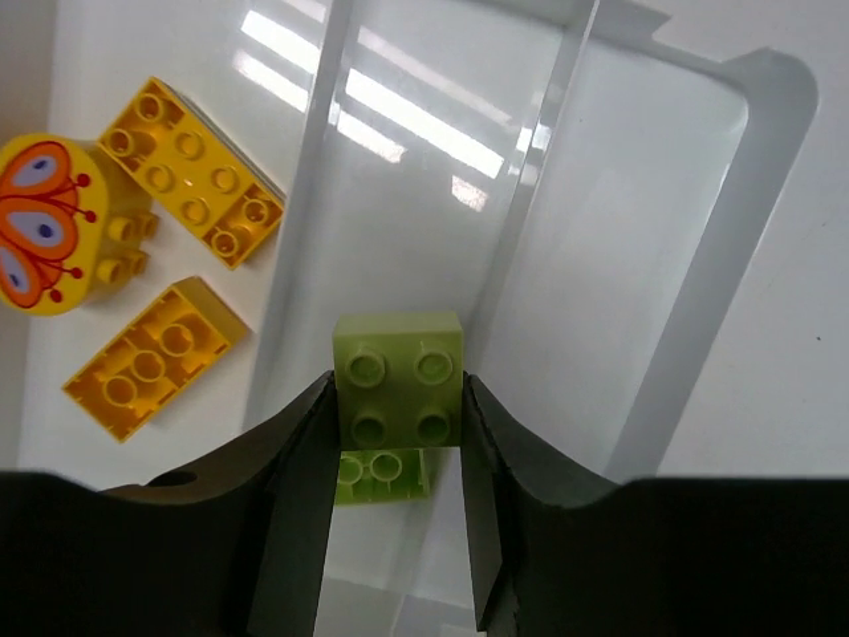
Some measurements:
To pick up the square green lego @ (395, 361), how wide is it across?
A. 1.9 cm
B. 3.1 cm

B. 3.1 cm

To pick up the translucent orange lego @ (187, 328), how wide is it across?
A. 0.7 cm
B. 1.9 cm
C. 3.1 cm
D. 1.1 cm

C. 3.1 cm

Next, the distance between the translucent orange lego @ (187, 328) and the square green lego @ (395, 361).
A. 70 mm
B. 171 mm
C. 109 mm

C. 109 mm

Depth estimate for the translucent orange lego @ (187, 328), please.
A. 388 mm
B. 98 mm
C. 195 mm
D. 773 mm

C. 195 mm

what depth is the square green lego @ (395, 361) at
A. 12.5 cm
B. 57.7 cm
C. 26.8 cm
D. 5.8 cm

A. 12.5 cm

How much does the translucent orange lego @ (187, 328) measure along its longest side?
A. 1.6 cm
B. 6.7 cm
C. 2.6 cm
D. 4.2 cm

B. 6.7 cm

